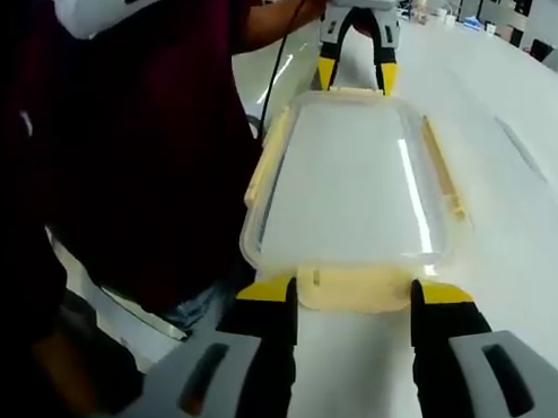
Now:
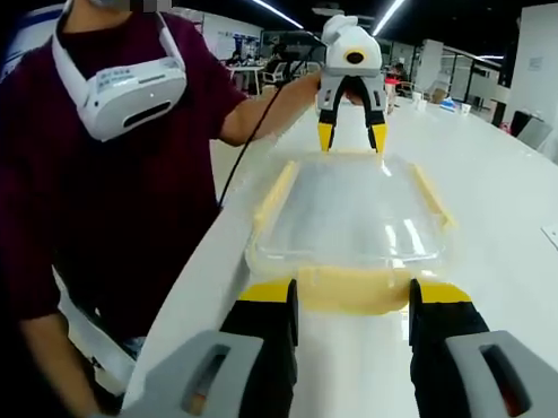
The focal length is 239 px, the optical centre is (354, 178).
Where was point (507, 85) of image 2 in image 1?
[525, 13]
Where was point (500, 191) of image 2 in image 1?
[553, 106]
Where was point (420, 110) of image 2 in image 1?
[449, 25]
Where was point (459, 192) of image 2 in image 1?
[524, 99]
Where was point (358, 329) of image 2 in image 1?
[519, 222]
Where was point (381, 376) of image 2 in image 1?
[551, 271]
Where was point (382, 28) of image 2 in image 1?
out of view
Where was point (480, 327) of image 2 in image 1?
on the gripper
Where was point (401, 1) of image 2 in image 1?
out of view
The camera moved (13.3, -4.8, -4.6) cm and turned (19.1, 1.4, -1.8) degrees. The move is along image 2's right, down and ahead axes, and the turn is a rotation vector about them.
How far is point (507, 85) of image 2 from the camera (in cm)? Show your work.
In image 1: (525, 13)
Lens distortion: too large to triangulate
Estimated depth ≈ 303.0 cm
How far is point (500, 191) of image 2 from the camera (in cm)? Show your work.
In image 1: (553, 106)
Lens distortion: too large to triangulate
Estimated depth ≈ 52.7 cm
